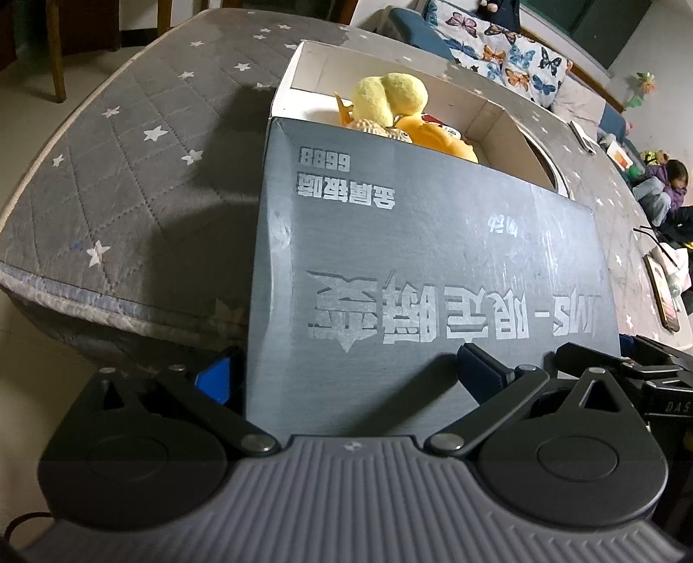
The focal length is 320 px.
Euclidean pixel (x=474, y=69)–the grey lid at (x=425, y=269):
2.096 meters
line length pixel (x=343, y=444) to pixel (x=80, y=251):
0.250 meters
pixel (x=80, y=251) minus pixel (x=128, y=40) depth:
-1.300 meters
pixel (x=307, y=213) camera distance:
0.151 meters
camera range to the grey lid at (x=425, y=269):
0.162 meters
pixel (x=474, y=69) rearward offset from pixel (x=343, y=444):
1.589 meters
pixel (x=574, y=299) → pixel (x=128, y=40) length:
2.807 meters
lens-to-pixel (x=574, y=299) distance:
0.196 meters
